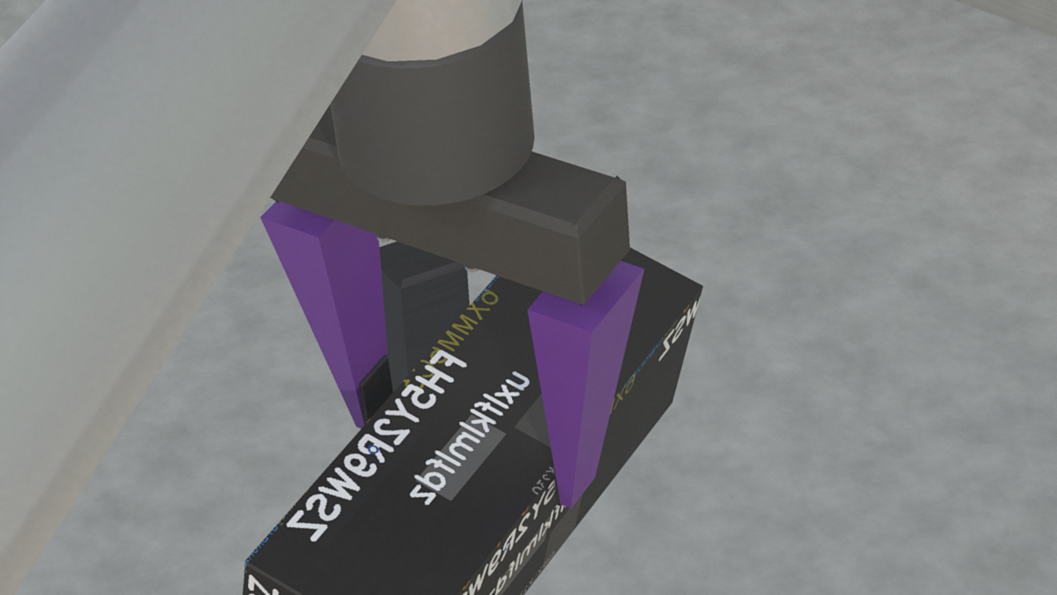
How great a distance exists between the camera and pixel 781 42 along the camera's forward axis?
356.7cm

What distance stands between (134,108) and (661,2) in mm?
3209

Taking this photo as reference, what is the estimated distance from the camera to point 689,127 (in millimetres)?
3385

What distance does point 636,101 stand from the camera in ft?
11.314

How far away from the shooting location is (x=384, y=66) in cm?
77.9

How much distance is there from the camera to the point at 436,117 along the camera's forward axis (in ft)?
2.592

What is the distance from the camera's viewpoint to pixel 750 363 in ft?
9.627

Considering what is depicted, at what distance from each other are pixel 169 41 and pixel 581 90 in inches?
116.55

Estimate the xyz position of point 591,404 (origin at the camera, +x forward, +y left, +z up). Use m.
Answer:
(0.864, -0.021, -0.035)

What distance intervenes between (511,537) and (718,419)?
6.479ft

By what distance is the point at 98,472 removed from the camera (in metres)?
2.820

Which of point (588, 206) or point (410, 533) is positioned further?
point (410, 533)

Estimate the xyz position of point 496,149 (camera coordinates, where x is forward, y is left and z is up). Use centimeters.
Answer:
(80.8, 1.0, 4.5)

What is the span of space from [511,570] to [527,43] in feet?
8.944

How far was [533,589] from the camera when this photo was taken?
2.623m

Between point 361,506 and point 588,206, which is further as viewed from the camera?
point 361,506

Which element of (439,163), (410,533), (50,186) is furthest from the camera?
(410,533)

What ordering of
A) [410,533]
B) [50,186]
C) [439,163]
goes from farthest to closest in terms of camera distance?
[410,533]
[439,163]
[50,186]

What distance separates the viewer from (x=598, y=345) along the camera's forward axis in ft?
2.752

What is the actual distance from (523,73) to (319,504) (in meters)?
0.167

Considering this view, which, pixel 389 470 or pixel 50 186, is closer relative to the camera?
pixel 50 186

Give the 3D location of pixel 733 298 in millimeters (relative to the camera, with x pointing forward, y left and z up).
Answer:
(3046, -236, -1)

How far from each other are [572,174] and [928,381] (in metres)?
2.114
